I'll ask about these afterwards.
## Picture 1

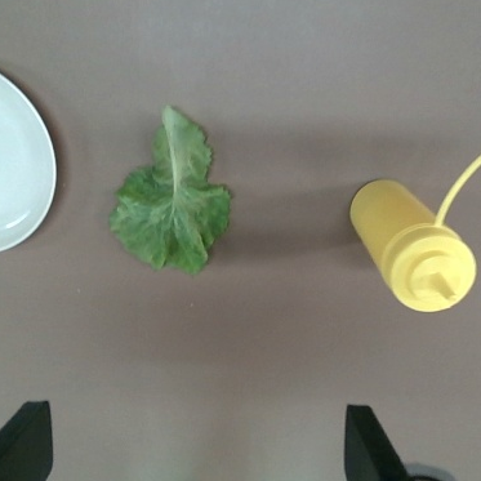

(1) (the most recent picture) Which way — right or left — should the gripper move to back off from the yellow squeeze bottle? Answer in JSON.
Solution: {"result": "left"}
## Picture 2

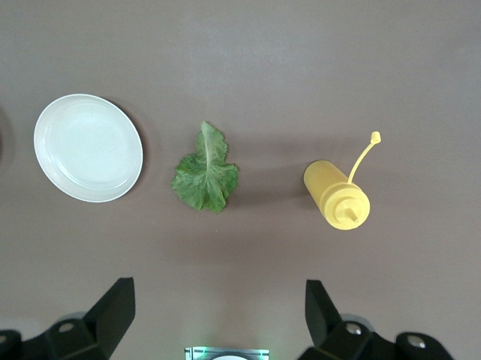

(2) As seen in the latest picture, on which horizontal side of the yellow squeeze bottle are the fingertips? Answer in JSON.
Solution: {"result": "left"}
